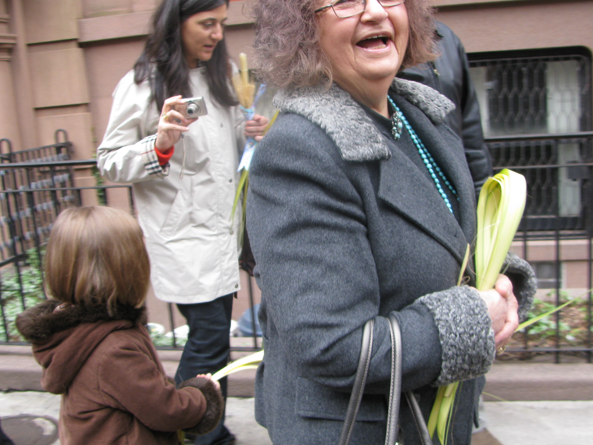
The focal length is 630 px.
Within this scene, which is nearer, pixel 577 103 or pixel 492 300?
pixel 492 300

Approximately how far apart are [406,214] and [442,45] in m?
1.80

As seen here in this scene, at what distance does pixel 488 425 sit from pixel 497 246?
2.17m

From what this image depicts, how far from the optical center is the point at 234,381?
374 centimetres

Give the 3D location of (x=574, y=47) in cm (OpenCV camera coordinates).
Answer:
(258, -162, 593)

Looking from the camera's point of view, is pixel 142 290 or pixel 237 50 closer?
pixel 142 290

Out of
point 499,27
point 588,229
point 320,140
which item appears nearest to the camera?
point 320,140

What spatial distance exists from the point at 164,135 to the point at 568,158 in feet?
16.1

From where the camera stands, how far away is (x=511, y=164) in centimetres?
619

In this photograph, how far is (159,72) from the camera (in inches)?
108

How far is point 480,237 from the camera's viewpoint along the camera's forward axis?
5.10ft

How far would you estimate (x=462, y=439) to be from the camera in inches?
64.7

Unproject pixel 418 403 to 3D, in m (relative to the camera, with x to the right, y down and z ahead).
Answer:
(0.27, 0.41, 1.45)

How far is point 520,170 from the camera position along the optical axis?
5.59 meters

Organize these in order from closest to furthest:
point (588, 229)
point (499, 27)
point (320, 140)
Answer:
point (320, 140), point (588, 229), point (499, 27)

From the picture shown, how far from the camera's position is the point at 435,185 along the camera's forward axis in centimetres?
157

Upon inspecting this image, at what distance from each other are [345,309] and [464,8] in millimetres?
5288

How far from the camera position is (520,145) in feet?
18.4

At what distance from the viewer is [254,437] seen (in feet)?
11.0

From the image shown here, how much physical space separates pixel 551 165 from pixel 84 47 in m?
4.92

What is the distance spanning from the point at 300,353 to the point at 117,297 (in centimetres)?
89

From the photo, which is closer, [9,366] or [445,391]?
[445,391]

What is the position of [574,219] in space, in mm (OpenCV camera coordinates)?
(2686, -31, 6207)
